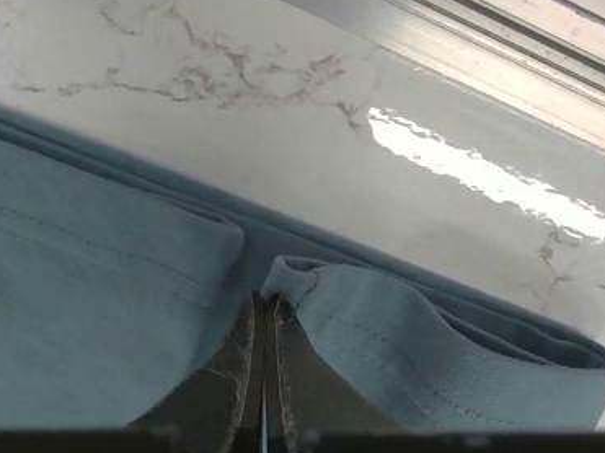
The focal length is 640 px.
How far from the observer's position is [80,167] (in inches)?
6.22

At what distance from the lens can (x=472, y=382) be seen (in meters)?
0.159

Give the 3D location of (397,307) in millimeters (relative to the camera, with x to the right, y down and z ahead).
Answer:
(23, 20, 160)

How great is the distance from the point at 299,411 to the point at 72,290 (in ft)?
0.320

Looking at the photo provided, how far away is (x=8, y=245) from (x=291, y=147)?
0.075m

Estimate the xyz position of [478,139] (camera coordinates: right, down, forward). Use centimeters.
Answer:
(4.3, -2.2, 15.9)

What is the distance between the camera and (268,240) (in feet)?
0.525

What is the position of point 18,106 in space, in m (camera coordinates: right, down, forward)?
(-0.071, -0.030, 0.157)

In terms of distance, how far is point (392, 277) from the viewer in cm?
16.0

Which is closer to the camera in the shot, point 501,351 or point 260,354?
point 260,354

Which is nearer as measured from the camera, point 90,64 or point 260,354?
point 260,354

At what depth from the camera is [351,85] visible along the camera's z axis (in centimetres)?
15.6

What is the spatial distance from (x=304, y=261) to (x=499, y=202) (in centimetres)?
5.1

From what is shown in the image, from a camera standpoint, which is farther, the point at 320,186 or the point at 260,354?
the point at 320,186

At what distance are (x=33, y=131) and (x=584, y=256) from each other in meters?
0.144

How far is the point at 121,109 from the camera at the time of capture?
157 mm

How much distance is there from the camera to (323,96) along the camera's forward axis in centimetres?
15.6

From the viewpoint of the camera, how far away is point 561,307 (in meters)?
0.169

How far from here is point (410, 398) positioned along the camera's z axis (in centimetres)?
16.4

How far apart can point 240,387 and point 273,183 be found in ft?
0.252

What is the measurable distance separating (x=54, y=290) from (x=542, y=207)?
126 mm
